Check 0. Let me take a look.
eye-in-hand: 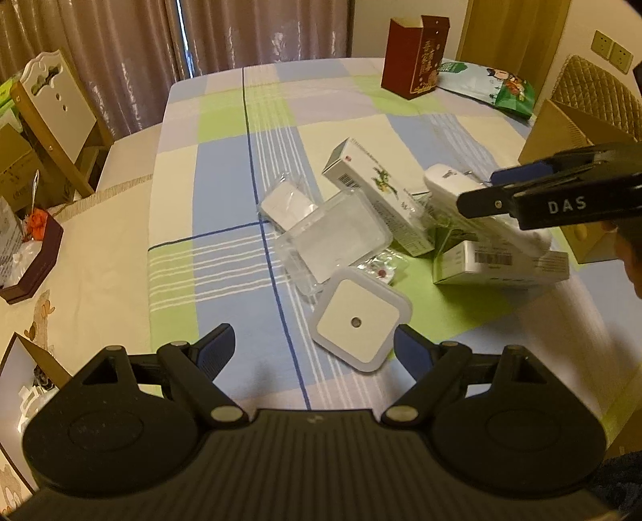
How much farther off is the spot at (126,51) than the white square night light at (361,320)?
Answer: 70.4 cm.
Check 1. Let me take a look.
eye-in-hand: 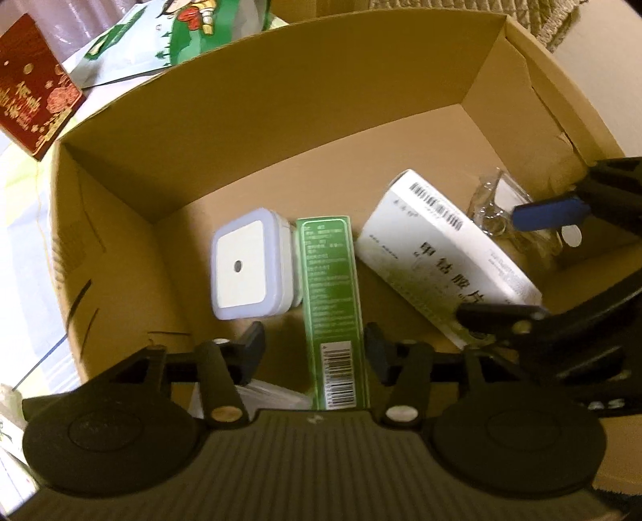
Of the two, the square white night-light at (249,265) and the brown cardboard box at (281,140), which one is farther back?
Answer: The brown cardboard box.
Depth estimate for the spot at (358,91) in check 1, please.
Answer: 19.2 cm.
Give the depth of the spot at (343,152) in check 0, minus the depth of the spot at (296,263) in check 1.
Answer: 5.5 cm.
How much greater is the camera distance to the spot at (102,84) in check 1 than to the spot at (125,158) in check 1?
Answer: 11.9 cm.
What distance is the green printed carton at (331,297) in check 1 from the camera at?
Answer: 15.6 cm.
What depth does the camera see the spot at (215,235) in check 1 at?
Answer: 19.2 cm.
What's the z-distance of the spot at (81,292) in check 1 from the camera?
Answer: 9.3 cm.
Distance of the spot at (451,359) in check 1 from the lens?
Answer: 9.0 cm.
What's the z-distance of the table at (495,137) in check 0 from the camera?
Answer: 42.2 cm.
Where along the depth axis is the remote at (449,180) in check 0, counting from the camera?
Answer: 20.6 cm.
